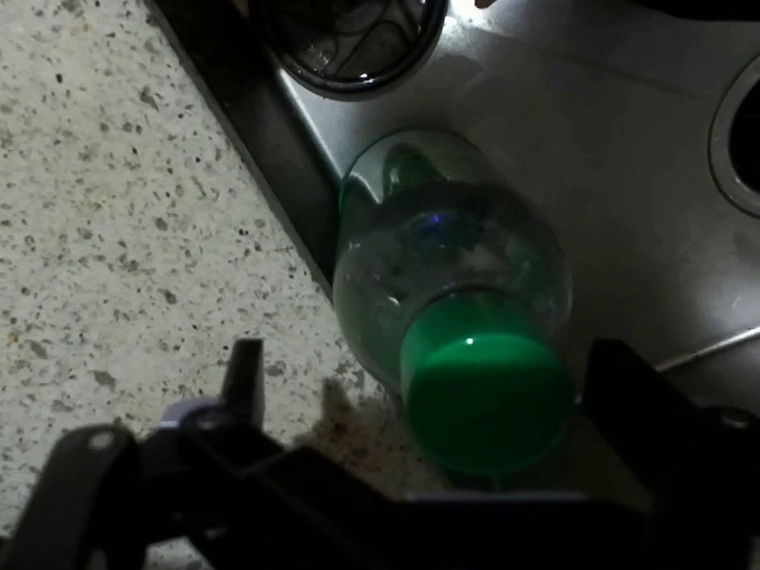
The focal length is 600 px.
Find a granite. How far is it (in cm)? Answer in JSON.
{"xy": [39, 251], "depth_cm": 25.2}
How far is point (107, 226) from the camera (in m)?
0.245
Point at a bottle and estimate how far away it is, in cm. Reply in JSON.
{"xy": [452, 274], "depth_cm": 17.8}
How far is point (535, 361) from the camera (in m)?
0.142
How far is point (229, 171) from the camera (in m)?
0.232
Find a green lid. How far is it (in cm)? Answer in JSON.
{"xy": [485, 377], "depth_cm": 14.5}
